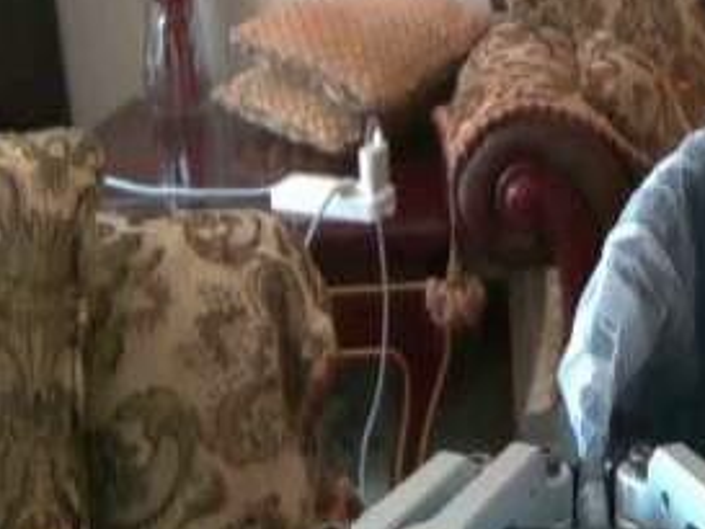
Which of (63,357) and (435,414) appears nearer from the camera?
(63,357)

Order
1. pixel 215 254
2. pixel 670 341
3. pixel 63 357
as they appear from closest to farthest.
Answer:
pixel 670 341, pixel 63 357, pixel 215 254

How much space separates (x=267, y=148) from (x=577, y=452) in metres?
1.667

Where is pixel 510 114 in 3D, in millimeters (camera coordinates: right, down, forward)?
(246, -176, 1290)

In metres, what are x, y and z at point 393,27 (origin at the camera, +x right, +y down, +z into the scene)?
(0.087, -0.371, 1.744)

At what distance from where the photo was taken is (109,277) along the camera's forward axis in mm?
897

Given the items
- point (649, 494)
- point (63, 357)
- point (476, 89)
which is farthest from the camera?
point (476, 89)

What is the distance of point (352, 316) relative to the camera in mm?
1484

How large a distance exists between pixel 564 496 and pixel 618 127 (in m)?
1.332

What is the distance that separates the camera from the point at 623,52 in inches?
57.34

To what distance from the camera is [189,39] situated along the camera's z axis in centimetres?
205.6

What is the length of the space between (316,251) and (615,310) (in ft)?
4.210

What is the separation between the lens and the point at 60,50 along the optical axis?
2.305 m

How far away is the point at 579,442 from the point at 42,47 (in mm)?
2239

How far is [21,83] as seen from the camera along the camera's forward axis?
214.1 cm

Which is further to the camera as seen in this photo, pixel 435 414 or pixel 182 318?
pixel 435 414

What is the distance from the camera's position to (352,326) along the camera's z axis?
148.8 centimetres

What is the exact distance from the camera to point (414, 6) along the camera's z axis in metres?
1.821

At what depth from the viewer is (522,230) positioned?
132.7 centimetres

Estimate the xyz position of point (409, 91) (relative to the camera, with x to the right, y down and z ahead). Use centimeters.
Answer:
(11.3, -25.6, 165.1)

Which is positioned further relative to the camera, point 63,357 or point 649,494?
point 63,357

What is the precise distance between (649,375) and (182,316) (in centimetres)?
72.7

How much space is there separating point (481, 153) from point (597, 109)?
0.729 feet
